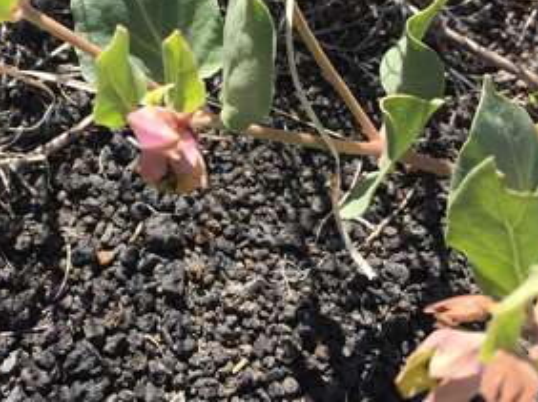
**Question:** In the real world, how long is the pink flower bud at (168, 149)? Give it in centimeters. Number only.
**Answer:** 2.0

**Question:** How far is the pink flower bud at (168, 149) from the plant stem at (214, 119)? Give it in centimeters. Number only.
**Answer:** 3.7

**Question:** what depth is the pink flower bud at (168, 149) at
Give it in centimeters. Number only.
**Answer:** 33.1

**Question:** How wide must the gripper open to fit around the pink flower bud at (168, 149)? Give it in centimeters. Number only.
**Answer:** 1.4

